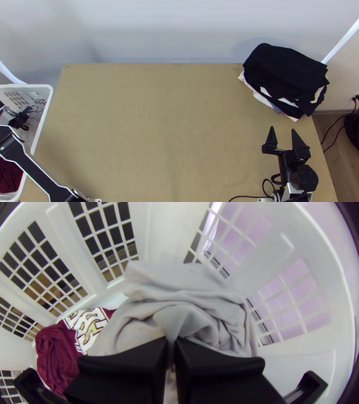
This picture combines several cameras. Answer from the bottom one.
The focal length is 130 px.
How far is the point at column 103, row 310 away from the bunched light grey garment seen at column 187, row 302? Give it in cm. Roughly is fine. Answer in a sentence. The vector from the point at column 103, row 310 to the bunched light grey garment seen at column 187, row 302 has a length of 18 centimeters.
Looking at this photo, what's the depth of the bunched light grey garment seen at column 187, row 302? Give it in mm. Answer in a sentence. The bunched light grey garment seen at column 187, row 302 has a depth from the camera of 110 millimeters.
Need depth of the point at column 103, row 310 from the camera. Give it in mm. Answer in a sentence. The point at column 103, row 310 has a depth from the camera of 222 millimeters.
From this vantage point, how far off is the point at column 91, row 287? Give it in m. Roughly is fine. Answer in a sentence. Along the camera's viewing axis, the point at column 91, row 287 is 0.21 meters out.
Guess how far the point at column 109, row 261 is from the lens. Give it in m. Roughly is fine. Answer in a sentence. From the viewpoint of this photo, the point at column 109, row 261 is 0.21 meters away.
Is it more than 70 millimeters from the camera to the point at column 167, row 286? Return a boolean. true
